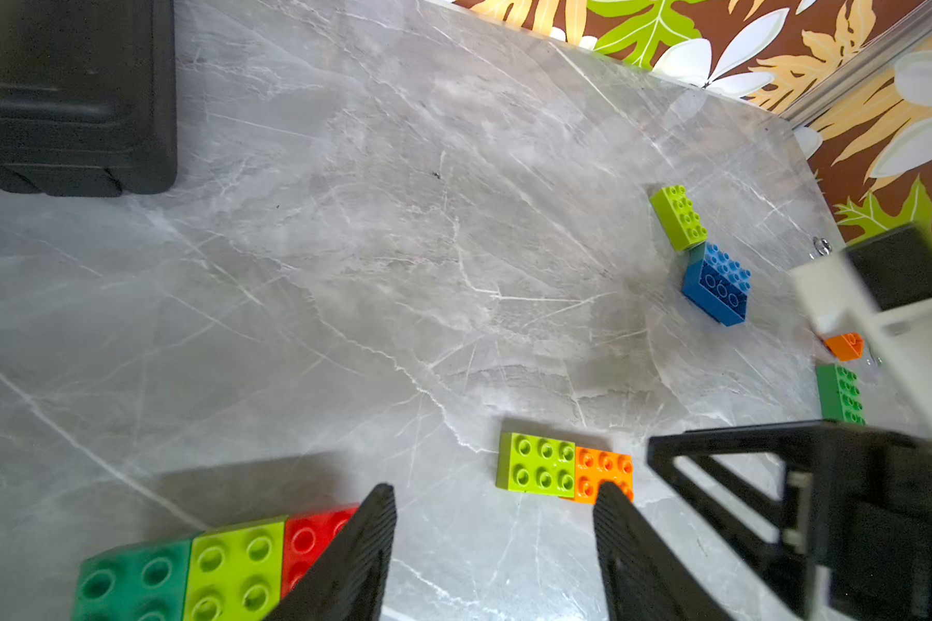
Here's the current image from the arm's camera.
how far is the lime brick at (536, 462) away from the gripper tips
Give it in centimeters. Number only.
13.7

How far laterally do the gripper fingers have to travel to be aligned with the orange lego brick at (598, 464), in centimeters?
right: 7.2

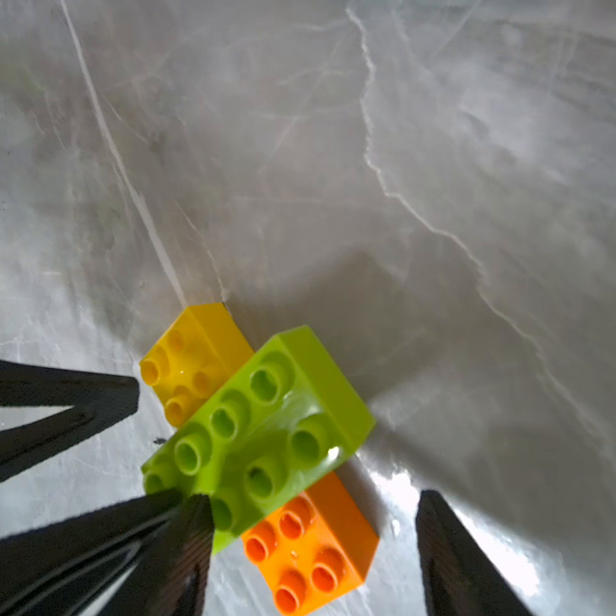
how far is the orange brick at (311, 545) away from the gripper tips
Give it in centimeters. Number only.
2.3

